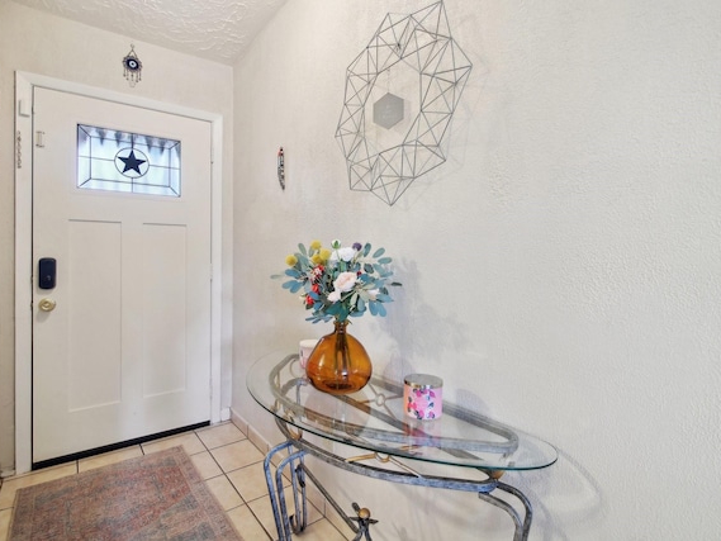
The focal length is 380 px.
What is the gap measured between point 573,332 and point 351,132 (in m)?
1.06

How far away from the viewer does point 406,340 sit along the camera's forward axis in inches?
48.9

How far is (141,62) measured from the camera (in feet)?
7.29

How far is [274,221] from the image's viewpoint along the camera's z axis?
2.03 m

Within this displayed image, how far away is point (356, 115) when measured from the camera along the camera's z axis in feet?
4.75

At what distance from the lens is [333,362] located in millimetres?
1118

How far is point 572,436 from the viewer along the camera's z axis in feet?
2.70

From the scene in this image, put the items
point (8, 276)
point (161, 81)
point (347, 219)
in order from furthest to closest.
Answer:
point (161, 81) → point (8, 276) → point (347, 219)

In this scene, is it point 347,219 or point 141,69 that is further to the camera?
point 141,69

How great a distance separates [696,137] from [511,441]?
70cm

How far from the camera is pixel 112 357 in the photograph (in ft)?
7.21

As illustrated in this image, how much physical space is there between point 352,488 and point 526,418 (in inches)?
35.5

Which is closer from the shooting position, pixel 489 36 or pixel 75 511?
pixel 489 36

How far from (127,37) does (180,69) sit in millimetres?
290

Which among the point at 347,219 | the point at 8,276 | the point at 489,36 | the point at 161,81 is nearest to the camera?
the point at 489,36

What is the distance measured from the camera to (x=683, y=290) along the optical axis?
2.17 ft

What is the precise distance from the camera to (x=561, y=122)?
0.83 meters

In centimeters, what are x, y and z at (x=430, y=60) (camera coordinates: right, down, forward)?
(21, -63, 113)

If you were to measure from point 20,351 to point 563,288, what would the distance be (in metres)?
2.49

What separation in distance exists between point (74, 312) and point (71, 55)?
137 centimetres

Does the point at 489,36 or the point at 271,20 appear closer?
the point at 489,36

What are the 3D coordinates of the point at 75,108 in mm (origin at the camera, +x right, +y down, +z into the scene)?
(-1530, -871, 2073)

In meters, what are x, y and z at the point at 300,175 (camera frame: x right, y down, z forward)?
(-0.28, -0.45, 1.80)
